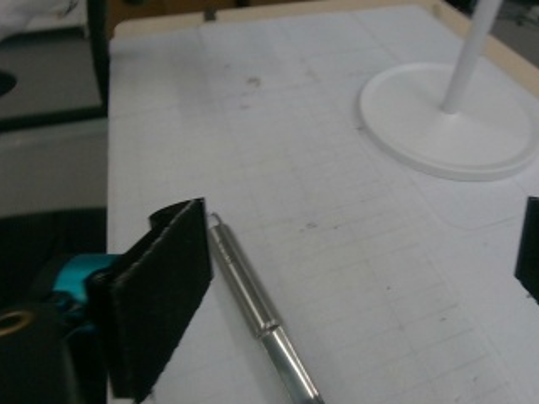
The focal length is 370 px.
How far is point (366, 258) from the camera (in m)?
0.29
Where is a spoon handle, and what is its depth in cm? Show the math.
Location: (258, 307)
Edges: (247, 319), (272, 306)
Size in the image = sqrt((272 - 247)^2 + (319 - 306)^2) = 28 px
Actual size ≈ 1.9 cm
Depth = focal length * actual size / size in the image = 370 * 1.9 / 28 = 25.1 cm
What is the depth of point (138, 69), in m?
0.47
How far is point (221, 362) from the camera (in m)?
0.24
